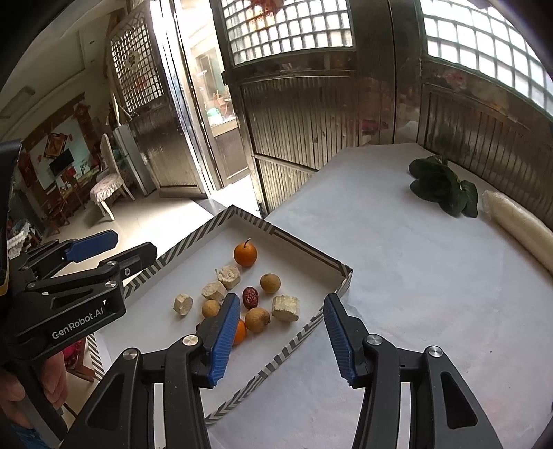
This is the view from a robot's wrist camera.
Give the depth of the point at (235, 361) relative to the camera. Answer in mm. 203 millimetres.
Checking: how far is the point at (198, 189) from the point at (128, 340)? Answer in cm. 189.2 centimetres.
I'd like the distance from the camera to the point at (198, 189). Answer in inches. 75.0 inches.
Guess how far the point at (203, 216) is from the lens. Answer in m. 1.757 metres.
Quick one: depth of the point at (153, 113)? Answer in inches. 54.3 inches.
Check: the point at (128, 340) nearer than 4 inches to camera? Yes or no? No.
